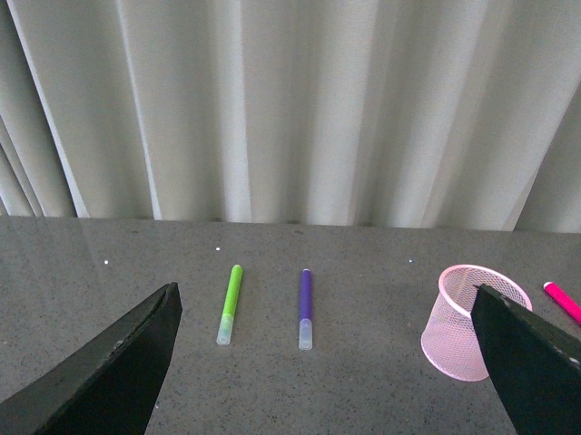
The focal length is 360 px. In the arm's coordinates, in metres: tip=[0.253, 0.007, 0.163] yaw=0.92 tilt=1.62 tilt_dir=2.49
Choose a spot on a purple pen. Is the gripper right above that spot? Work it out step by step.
Purple pen: pixel (306, 305)
Going straight down, the gripper lands: below the picture
Gap right in the picture ≈ 0.021 m
Gap up in the picture ≈ 0.290 m
Picture right, in the arm's axes = (cos(yaw), sin(yaw)) = (cos(0.92), sin(0.92)) = (0.606, 0.796)
Picture up, in the arm's axes = (-sin(yaw), cos(yaw)) = (-0.796, 0.606)
Move = gap right × picture right + gap up × picture up = 0.021 × (0.606, 0.796) + 0.290 × (-0.796, 0.606) = (-0.218, 0.192) m
New position = tip + move = (0.253, 0.007) + (-0.218, 0.192) = (0.035, 0.199) m
Length of the move = √((-0.218)² + 0.192²) = 0.290 m
Lined up (within 0.02 m)? 0.290 ≥ 0.02, so no
